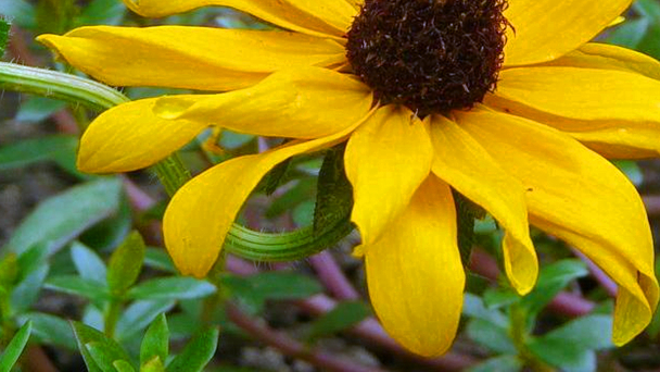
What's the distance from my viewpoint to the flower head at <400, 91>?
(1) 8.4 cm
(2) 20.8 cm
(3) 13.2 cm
(2)
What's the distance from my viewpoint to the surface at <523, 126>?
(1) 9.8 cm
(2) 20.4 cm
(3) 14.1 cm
(2)
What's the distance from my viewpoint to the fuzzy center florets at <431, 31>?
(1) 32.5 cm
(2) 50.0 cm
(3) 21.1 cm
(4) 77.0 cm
(3)
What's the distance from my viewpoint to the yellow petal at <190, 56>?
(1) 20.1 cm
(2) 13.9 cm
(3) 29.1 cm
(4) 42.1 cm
(1)
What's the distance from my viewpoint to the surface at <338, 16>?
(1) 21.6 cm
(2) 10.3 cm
(1)
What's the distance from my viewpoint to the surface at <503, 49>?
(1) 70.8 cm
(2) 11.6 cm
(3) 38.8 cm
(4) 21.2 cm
(4)
